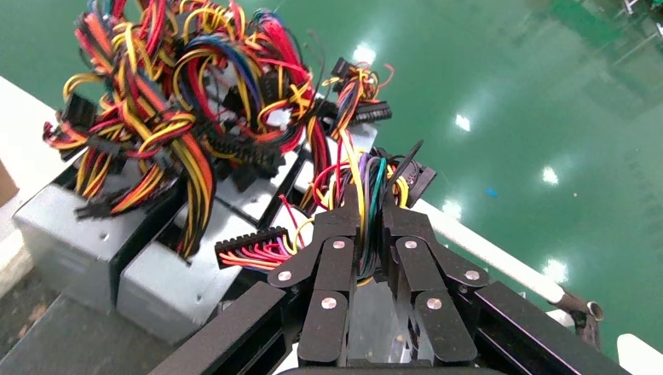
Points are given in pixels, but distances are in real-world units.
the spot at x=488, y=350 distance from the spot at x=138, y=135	23.9 cm.
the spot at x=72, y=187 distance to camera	24.9 cm.
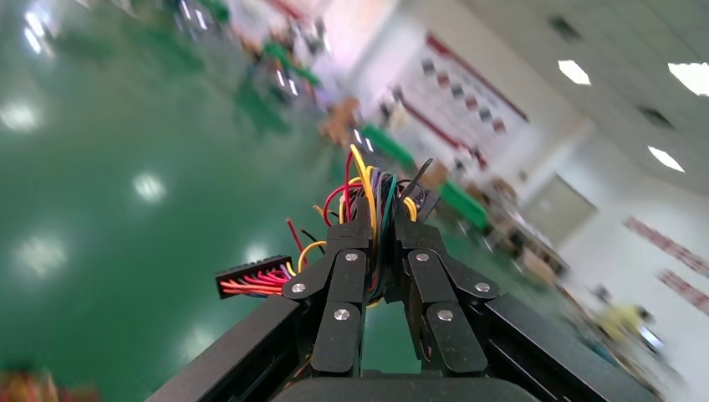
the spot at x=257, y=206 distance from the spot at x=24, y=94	154.2 cm.
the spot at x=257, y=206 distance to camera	279.0 cm.
